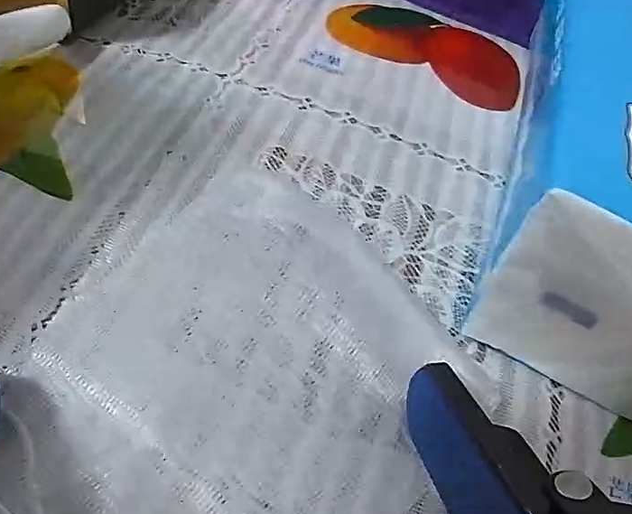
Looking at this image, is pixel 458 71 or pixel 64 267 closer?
pixel 64 267

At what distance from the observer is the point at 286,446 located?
0.115 m

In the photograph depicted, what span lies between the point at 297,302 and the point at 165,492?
5.5 cm

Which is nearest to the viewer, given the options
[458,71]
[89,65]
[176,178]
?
[176,178]

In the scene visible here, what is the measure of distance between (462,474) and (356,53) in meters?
0.161

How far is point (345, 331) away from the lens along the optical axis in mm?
134

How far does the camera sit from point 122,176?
0.149 meters

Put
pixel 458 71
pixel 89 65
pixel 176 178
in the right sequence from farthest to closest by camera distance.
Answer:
pixel 458 71 > pixel 89 65 > pixel 176 178

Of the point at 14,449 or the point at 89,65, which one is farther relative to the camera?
the point at 89,65

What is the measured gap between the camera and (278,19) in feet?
0.683

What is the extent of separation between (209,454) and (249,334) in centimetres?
3.0

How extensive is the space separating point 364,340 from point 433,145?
0.078 m

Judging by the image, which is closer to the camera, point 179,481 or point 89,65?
point 179,481

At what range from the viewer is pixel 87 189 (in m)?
0.145

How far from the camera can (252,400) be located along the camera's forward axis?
12.0 centimetres

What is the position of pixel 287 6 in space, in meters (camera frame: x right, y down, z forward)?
(-0.009, -0.103, 0.215)

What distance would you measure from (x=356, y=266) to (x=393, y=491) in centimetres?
5.9

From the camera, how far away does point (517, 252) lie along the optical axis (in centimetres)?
11.2

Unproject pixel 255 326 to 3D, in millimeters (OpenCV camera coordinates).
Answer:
(-14, 16, 130)

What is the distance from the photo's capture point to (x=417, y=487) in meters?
0.115

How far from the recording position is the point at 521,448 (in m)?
0.087

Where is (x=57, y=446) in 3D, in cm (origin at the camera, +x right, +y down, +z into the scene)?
(-5.3, 4.1, 10.4)

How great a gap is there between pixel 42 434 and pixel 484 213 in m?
0.136
